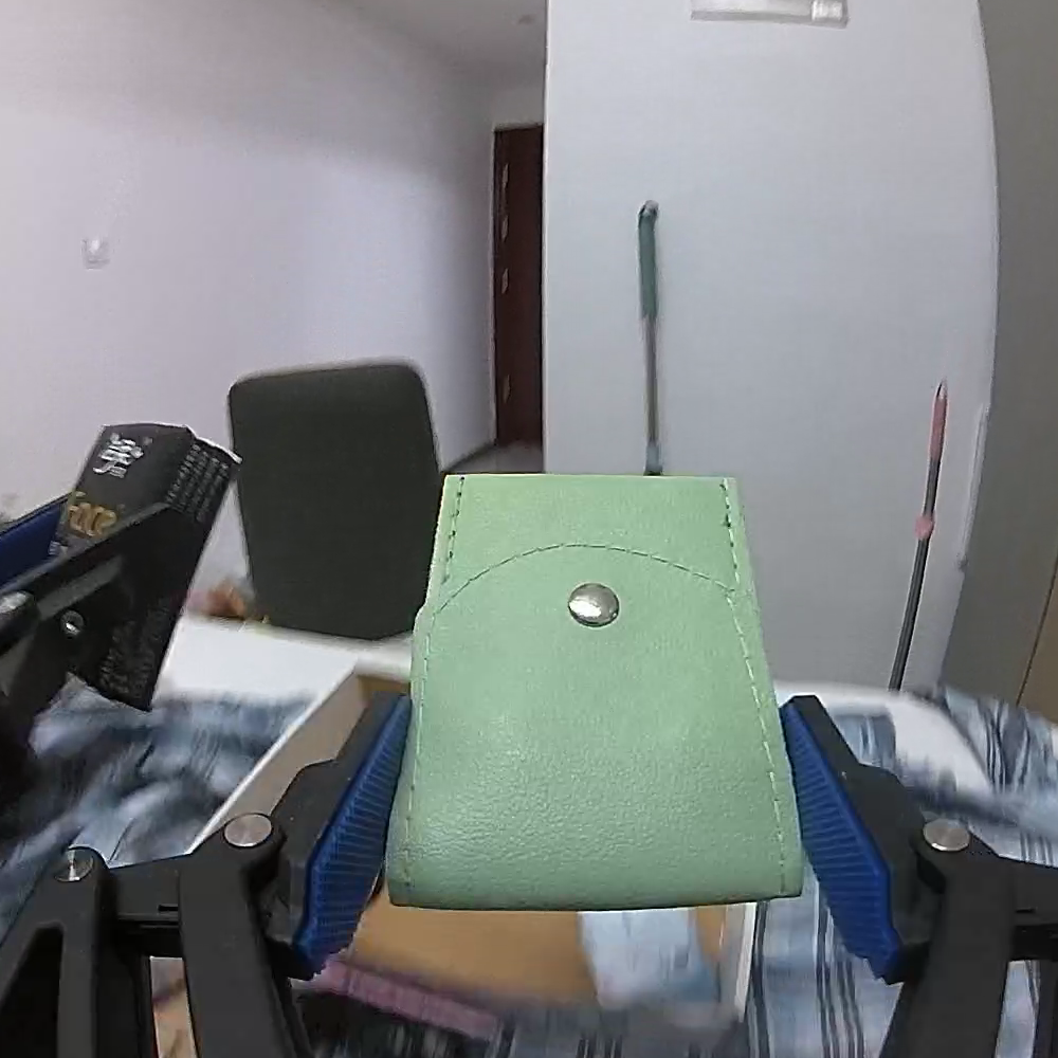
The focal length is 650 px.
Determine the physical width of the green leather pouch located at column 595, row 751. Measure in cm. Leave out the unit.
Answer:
6.7
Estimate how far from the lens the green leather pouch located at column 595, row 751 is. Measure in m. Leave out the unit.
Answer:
0.108
